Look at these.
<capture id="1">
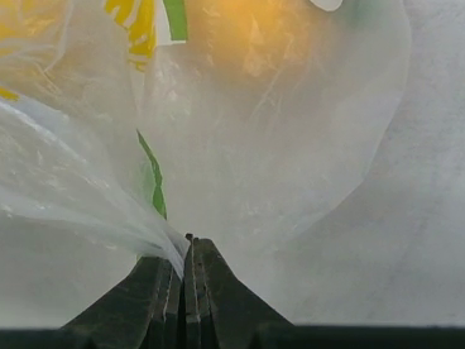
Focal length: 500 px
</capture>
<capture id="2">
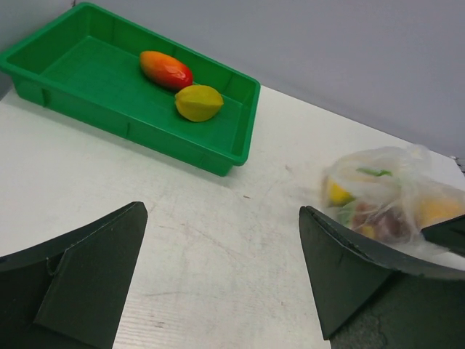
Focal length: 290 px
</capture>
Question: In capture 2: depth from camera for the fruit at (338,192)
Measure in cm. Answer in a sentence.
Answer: It's about 51.1 centimeters away.

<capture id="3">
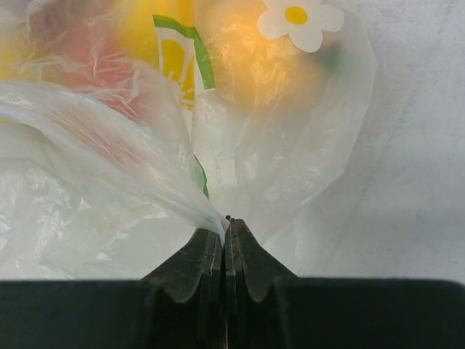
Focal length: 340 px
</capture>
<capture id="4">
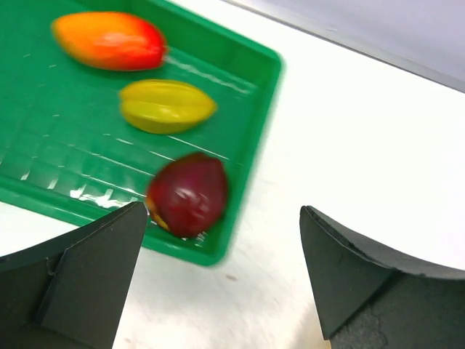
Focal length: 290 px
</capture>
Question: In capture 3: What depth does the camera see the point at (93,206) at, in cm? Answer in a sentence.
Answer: I'd estimate 30.8 centimeters.

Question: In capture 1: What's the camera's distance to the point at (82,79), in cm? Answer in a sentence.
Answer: The camera is 25.7 centimeters from the point at (82,79).

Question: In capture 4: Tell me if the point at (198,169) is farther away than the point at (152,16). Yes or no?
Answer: no

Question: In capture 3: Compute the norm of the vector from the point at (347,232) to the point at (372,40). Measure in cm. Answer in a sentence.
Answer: My estimate is 13.1 centimeters.

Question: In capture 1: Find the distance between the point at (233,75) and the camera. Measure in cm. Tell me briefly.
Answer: 25.4 centimeters from the camera.

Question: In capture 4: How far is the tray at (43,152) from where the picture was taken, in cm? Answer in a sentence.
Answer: The depth is 30.1 centimeters.

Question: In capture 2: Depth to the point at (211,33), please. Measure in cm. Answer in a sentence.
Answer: It's about 65.0 centimeters away.

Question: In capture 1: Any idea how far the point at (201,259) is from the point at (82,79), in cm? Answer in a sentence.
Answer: My estimate is 17.2 centimeters.

